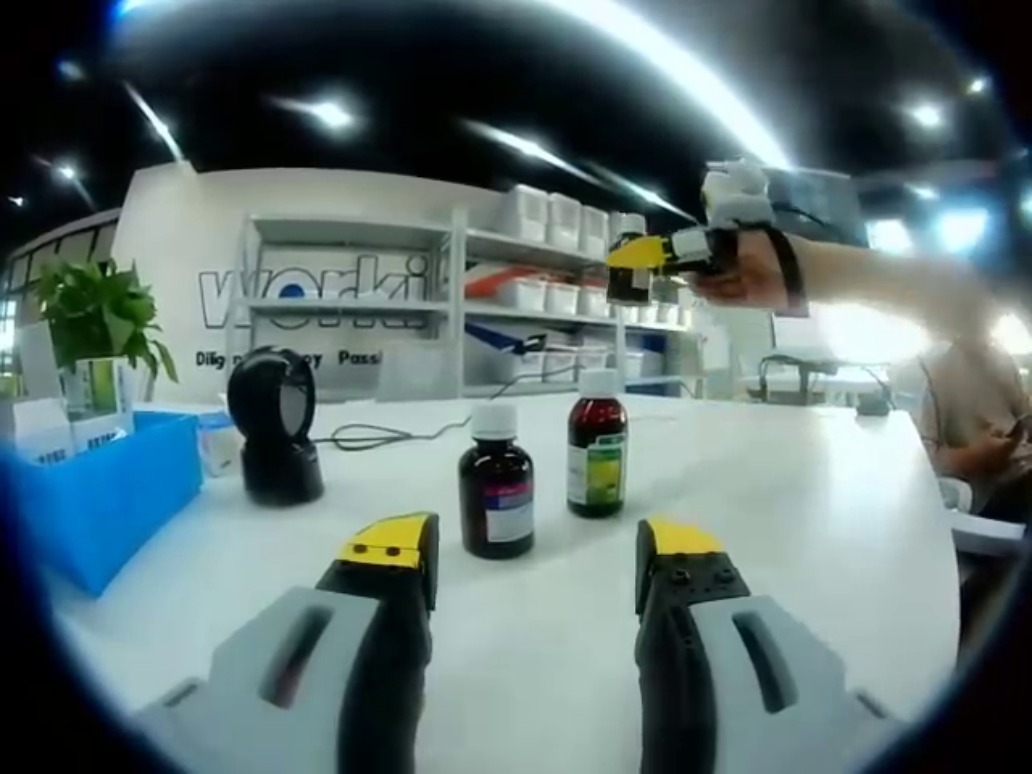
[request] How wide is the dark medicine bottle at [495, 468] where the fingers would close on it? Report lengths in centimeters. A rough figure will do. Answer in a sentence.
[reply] The real-world width of the dark medicine bottle at [495, 468] is close to 4cm.
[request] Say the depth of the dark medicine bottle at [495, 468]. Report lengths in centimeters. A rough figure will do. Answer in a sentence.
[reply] The dark medicine bottle at [495, 468] appears at a camera distance of 19cm.
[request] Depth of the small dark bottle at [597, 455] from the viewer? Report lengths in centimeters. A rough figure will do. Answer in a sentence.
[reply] Measured from the camera, the small dark bottle at [597, 455] is 25cm away.
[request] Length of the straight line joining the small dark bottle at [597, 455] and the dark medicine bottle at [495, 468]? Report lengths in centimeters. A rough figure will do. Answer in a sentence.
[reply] The vector from the small dark bottle at [597, 455] to the dark medicine bottle at [495, 468] has a length of 9cm.
